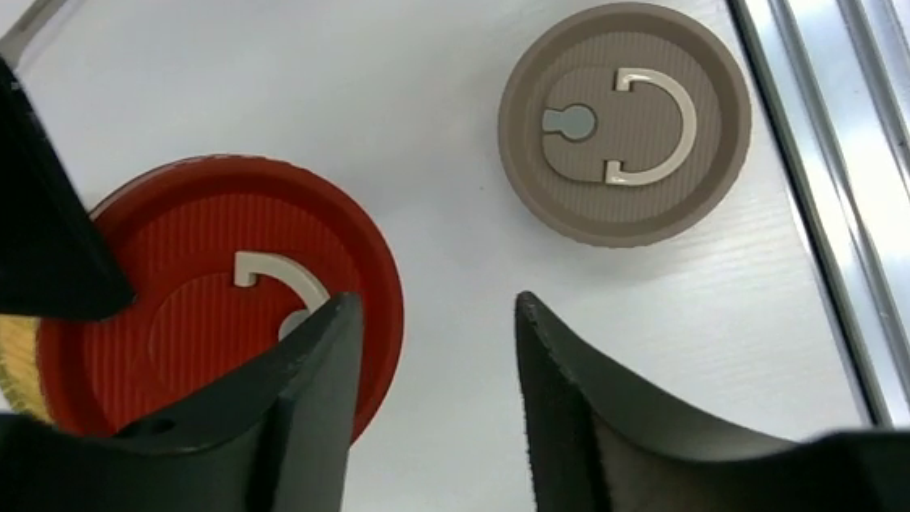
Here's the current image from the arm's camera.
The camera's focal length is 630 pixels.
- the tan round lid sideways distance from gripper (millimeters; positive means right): 90
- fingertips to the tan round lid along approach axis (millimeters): 151
